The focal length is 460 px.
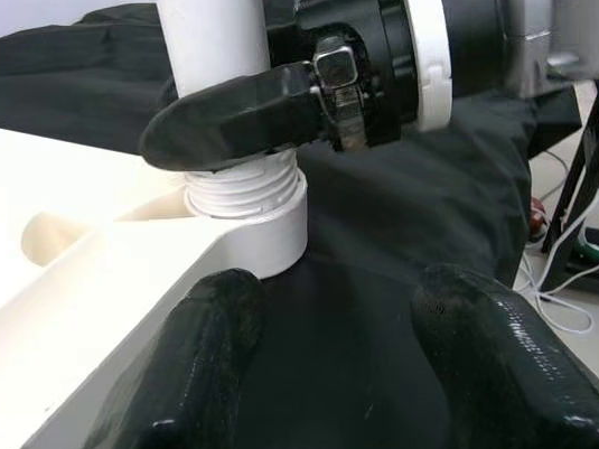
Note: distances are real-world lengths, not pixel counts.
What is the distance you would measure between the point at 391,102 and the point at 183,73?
0.243ft

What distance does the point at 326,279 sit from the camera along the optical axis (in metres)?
0.218

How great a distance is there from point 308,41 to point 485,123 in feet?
0.780

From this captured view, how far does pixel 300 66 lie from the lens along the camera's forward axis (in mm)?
149

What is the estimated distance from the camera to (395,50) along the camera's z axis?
0.143 m

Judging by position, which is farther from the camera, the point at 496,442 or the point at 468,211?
the point at 468,211

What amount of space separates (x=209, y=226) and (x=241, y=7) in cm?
8.4

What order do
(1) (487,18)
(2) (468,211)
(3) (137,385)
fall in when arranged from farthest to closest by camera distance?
(2) (468,211) > (1) (487,18) > (3) (137,385)

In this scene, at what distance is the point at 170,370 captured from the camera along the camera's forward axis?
0.062 metres

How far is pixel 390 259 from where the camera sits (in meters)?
0.228

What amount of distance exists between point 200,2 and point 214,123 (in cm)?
3.8

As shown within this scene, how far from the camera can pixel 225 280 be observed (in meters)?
0.092

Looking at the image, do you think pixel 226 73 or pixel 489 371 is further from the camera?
pixel 226 73

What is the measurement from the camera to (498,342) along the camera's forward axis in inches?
2.60

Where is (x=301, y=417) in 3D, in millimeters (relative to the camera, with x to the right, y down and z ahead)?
(1, 70, 164)

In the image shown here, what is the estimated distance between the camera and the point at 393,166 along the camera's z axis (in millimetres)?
298

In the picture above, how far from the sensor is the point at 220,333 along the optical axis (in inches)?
2.82

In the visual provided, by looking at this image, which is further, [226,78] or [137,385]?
[226,78]

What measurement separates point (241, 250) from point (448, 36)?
112 mm

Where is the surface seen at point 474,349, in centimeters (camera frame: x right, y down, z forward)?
(2.7, 2.0, 7.1)

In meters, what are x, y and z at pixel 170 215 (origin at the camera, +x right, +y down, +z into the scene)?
(-0.061, -0.004, 0.217)

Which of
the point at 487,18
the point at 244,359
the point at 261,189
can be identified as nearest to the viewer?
the point at 244,359

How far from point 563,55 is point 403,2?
0.050m
